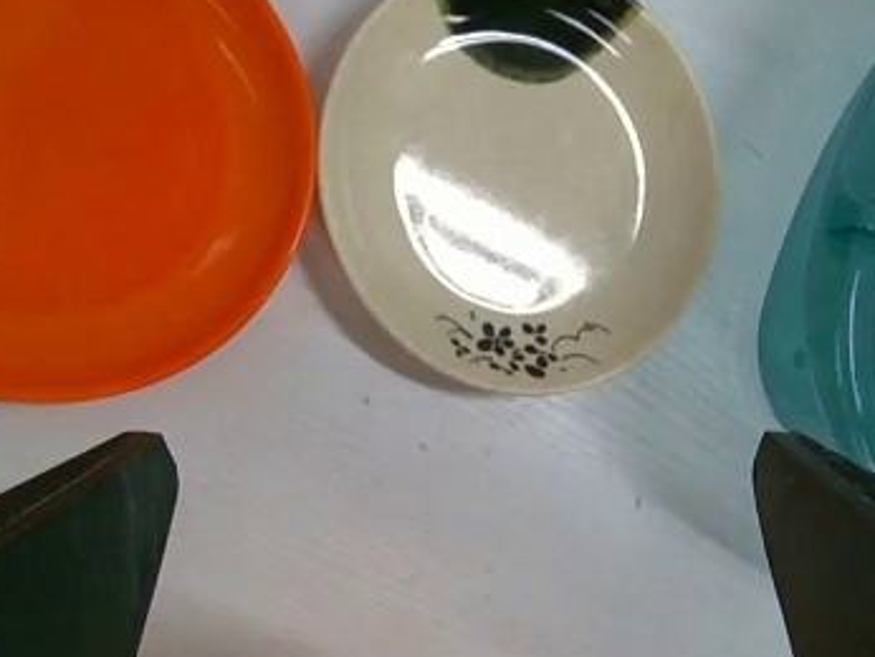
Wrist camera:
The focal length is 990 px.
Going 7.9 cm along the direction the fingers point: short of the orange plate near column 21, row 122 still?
yes
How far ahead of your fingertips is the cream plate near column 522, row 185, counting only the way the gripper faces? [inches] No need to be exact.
7 in
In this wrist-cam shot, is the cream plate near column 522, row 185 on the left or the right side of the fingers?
right
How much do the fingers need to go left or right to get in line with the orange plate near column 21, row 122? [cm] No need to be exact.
left: 13 cm
